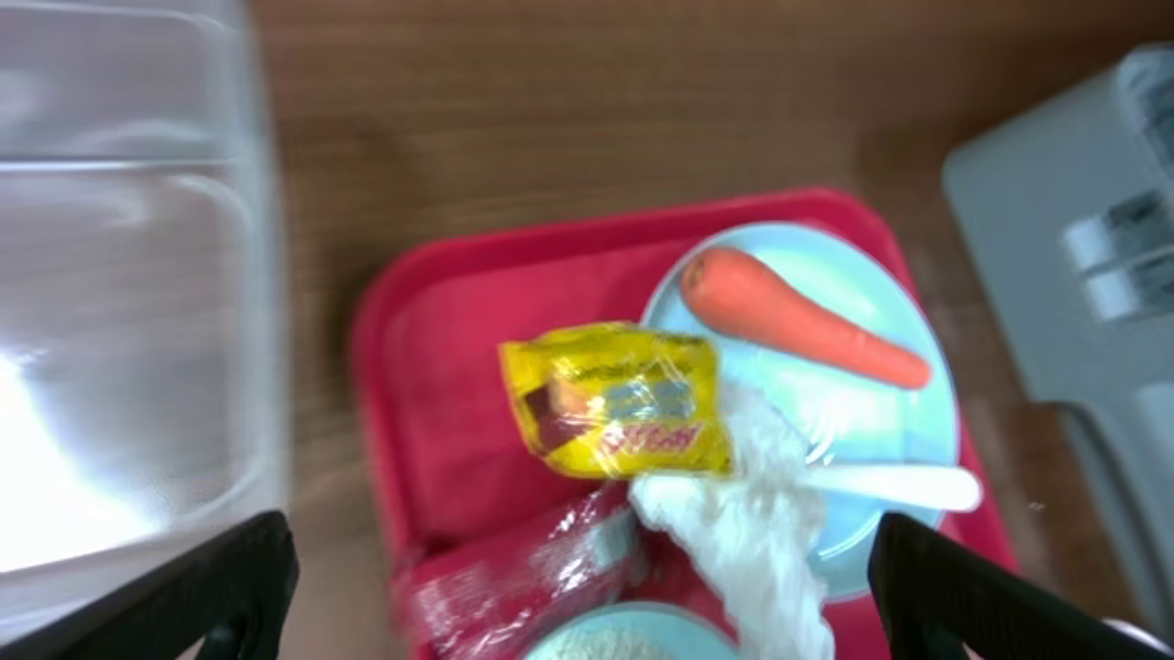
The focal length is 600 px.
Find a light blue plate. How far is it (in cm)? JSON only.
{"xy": [870, 422], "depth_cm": 31.6}
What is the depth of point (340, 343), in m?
0.26
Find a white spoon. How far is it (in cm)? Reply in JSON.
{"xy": [936, 486], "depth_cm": 28.8}
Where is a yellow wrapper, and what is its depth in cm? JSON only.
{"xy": [609, 382], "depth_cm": 20.9}
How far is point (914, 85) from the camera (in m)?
0.40
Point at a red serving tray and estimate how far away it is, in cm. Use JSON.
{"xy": [479, 292], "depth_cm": 27.9}
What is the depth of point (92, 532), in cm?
21.8
